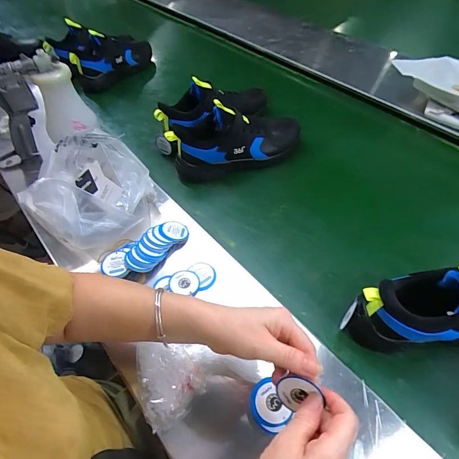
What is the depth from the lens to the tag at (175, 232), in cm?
55.9
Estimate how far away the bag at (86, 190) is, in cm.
58.3
